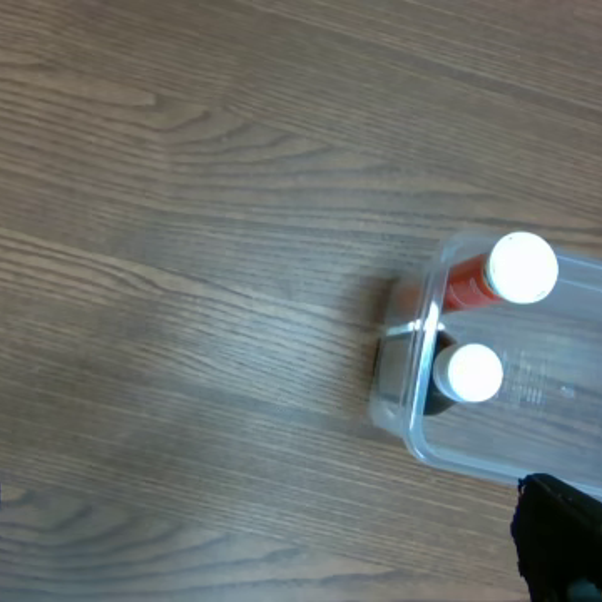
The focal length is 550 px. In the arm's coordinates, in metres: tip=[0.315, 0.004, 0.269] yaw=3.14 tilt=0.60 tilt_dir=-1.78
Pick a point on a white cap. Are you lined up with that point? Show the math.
White cap: at (522, 261)
Where the gripper would land if lowered straight down: (194, 404)
Error right in the image ≈ 0.148 m
Error up in the image ≈ 0.074 m
Image right, in the arm's axes = (cos(yaw), sin(yaw)) = (cos(3.14), sin(3.14)) = (-1.000, 0.002)
Image up, in the arm's axes = (-sin(yaw), cos(yaw)) = (-0.002, -1.000)
Move = error right · image right + error up · image up = 0.148 · (-1.000, 0.002) + 0.074 · (-0.002, -1.000) = (-0.148, -0.074) m
New position = tip + move = (0.315, 0.004) + (-0.148, -0.074) = (0.167, -0.070) m
Length of the move = √((-0.148)² + (-0.074)²) = 0.165 m
Lined up (within 0.02 m)? 0.165 ≥ 0.02, so no
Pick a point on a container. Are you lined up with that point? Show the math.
Container: at (550, 425)
Where the gripper would land if lowered straight down: (194, 404)
Error right in the image ≈ 0.262 m
Error up in the image ≈ -0.017 m
Image right, in the arm's axes = (cos(yaw), sin(yaw)) = (cos(3.14), sin(3.14)) = (-1.000, 0.002)
Image up, in the arm's axes = (-sin(yaw), cos(yaw)) = (-0.002, -1.000)
Move = error right · image right + error up · image up = 0.262 · (-1.000, 0.002) + (-0.017) · (-0.002, -1.000) = (-0.262, 0.018) m
New position = tip + move = (0.315, 0.004) + (-0.262, 0.018) = (0.053, 0.022) m
Length of the move = √((-0.262)² + 0.018²) = 0.263 m
Lined up (within 0.02 m)? 0.263 ≥ 0.02, so no
